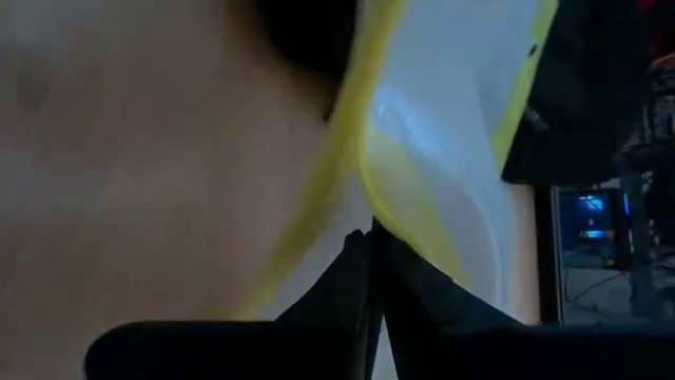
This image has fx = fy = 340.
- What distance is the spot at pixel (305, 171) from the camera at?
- 22.0 cm, roughly.
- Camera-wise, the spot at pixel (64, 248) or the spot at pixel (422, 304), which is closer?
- I'd say the spot at pixel (422, 304).
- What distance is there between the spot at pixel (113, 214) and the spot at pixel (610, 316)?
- Straight line: 290.8 cm.
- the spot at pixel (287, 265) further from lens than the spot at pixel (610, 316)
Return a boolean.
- False
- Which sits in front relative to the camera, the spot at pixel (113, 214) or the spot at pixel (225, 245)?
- The spot at pixel (113, 214), I think.
